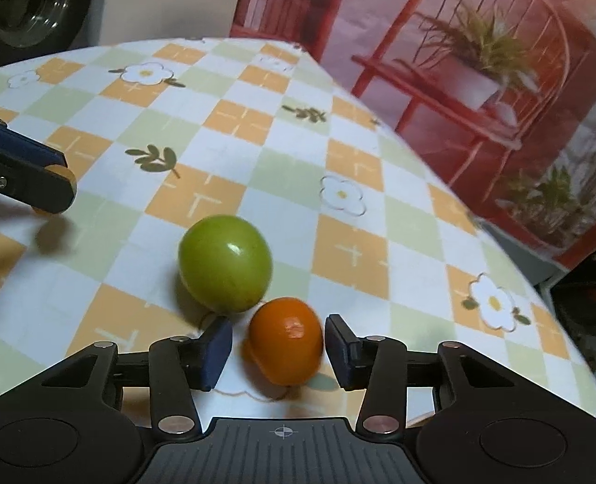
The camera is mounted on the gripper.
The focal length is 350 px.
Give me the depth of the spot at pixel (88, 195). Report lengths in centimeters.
19.1 centimeters

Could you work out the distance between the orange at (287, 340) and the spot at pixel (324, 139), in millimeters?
220 millimeters

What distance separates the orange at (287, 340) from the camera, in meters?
0.143 meters

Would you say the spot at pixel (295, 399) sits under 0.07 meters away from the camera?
no

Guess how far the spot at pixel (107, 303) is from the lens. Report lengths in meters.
0.155 meters

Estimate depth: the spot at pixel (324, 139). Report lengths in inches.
12.3 inches

